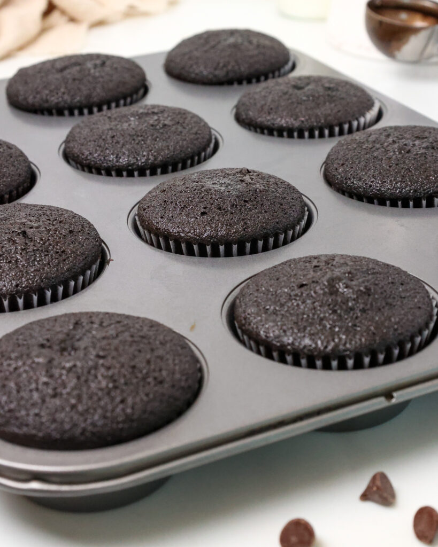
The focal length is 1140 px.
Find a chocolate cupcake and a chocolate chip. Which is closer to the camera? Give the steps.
Chocolate cupcake: at (222, 213), depth ~ 44.9 cm
Chocolate chip: at (379, 490), depth ~ 36.3 cm
Compare the depths: 36.3 < 44.9
Closer to the camera: chocolate chip
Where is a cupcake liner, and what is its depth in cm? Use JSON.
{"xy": [224, 247], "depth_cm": 44.5}
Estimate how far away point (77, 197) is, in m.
0.493
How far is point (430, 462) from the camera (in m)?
0.381
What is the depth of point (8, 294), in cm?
41.6
